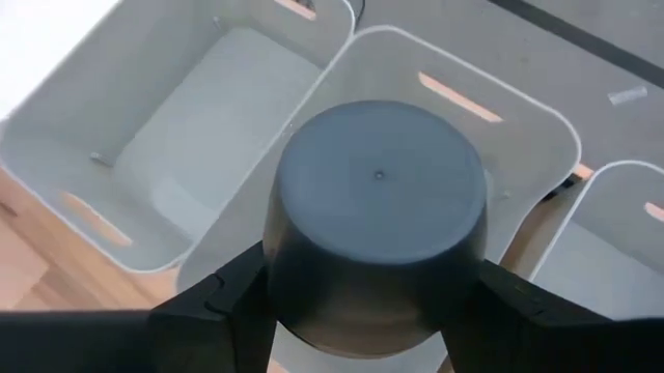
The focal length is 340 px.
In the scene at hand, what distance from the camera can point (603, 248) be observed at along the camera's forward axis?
228 mm

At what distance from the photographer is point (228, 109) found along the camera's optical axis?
0.871 ft

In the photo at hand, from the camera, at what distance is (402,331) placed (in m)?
0.074

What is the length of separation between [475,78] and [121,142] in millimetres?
249

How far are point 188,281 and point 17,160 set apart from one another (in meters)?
0.122

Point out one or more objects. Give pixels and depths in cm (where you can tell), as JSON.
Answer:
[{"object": "clear bin", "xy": [455, 84]}, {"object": "small dark oblong container", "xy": [379, 207], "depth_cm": 6.6}]

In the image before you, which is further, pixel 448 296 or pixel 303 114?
pixel 303 114

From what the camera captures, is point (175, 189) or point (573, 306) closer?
point (573, 306)

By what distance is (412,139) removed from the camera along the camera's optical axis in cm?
7.3

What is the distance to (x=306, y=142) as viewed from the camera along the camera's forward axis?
0.072m

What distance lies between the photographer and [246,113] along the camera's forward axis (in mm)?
264

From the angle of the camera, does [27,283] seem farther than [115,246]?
Yes

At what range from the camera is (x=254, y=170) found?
0.559 ft

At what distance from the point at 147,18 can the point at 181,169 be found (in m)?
0.107

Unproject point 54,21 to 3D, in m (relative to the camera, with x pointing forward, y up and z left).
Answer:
(0.283, 0.139, 0.234)

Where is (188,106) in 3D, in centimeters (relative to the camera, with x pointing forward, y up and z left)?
(26.6, 6.2, 11.2)

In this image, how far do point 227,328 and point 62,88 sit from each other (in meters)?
0.212

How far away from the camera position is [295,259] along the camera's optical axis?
0.068 metres
